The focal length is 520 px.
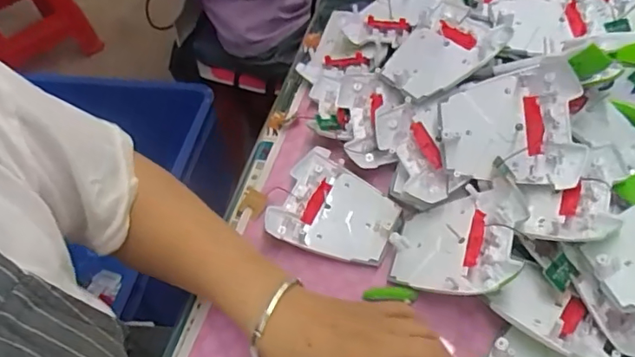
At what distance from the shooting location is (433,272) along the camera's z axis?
405mm

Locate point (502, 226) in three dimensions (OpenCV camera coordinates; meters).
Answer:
(0.143, 0.037, 0.399)

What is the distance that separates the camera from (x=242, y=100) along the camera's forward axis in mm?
967

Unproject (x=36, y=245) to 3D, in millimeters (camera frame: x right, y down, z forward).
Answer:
(-153, 36, 279)

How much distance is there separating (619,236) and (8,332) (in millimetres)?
396

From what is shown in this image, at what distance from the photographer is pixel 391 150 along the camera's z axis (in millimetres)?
477

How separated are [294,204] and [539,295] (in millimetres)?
216

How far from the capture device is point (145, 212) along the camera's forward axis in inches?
15.52

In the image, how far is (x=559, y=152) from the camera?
1.361ft

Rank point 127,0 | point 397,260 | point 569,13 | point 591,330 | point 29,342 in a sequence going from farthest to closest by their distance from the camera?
point 127,0
point 569,13
point 397,260
point 591,330
point 29,342

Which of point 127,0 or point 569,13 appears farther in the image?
point 127,0

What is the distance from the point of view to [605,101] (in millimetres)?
489

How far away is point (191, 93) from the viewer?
0.909 metres

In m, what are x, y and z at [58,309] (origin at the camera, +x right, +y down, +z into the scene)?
(-0.138, 0.070, 0.274)

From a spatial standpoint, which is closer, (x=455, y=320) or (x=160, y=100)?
(x=455, y=320)

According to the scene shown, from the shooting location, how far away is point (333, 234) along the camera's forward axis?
454 mm

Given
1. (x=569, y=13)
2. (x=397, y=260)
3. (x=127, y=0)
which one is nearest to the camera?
(x=397, y=260)

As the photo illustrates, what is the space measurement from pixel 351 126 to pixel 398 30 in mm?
136

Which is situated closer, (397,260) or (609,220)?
(609,220)

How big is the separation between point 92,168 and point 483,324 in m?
0.312

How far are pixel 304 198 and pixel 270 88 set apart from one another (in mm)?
545

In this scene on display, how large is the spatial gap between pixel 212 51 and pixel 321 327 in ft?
2.517

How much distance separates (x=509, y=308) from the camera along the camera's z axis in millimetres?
379
